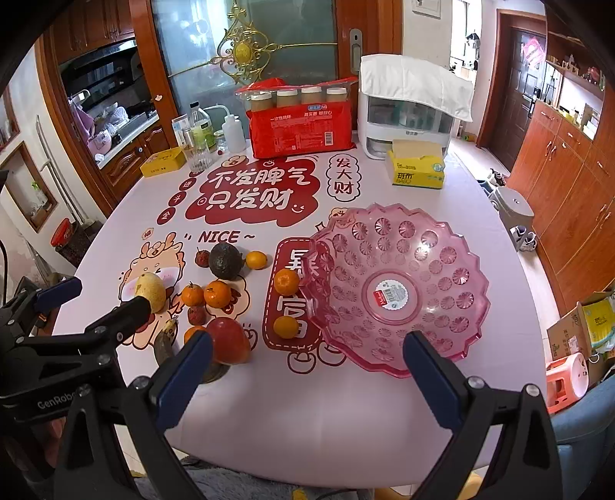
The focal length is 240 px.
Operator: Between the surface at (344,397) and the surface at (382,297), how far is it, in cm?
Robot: 15.9
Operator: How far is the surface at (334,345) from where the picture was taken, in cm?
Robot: 24.9
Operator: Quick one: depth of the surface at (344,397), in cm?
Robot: 27.1
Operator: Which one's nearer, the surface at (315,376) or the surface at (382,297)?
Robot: surface at (315,376)
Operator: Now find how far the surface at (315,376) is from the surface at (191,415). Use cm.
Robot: 19.4
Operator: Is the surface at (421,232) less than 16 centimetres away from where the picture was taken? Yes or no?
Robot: no
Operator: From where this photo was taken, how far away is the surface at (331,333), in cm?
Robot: 25.6
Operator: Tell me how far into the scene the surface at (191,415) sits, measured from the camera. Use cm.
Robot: 25.7
